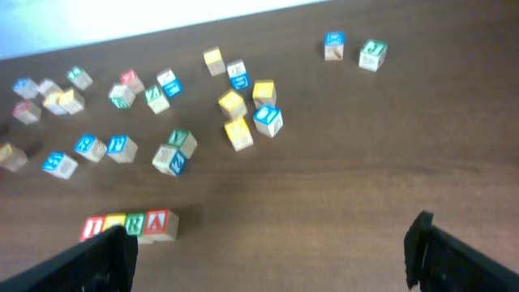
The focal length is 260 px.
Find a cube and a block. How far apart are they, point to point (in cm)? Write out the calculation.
Cube: at (374, 49), depth ≈ 40.9 cm
Block: at (91, 148), depth ≈ 42.7 cm
Difference in the image plane ≈ 48.0 cm
Depth difference = 42.7 - 40.9 = 1.8 cm
Total distance = √(difference in the image plane² + depth difference²) = √(48.0² + 1.8²) = 48.0 cm
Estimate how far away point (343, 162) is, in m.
0.346
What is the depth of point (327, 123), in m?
0.386
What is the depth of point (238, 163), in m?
0.380
